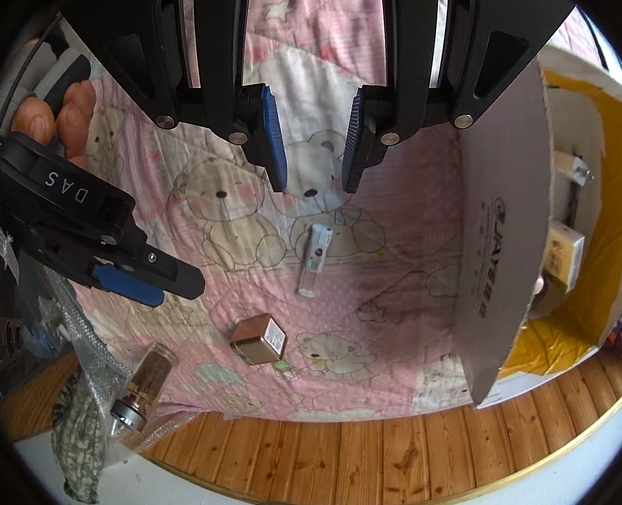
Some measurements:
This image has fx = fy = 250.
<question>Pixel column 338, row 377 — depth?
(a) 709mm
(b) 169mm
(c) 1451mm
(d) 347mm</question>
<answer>(d) 347mm</answer>
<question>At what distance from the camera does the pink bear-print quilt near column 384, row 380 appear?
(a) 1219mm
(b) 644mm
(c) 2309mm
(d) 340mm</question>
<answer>(d) 340mm</answer>
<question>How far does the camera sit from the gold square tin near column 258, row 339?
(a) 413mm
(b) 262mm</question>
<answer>(b) 262mm</answer>
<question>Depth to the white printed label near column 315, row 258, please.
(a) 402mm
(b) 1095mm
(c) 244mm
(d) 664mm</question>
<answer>(c) 244mm</answer>
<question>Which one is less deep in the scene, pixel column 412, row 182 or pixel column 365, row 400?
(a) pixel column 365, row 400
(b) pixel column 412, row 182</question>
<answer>(b) pixel column 412, row 182</answer>
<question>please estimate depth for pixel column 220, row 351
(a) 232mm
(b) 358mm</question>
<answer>(b) 358mm</answer>
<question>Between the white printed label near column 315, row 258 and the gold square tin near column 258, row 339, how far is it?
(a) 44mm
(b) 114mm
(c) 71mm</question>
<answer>(b) 114mm</answer>
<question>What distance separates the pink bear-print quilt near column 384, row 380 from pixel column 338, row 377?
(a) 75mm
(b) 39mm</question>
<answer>(a) 75mm</answer>
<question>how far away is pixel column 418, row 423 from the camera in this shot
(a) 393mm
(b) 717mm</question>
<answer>(a) 393mm</answer>
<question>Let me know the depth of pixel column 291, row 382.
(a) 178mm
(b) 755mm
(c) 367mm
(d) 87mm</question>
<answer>(c) 367mm</answer>
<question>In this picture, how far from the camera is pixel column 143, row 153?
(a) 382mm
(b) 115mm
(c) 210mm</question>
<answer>(c) 210mm</answer>
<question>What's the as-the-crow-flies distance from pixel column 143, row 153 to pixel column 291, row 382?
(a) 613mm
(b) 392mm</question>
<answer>(b) 392mm</answer>
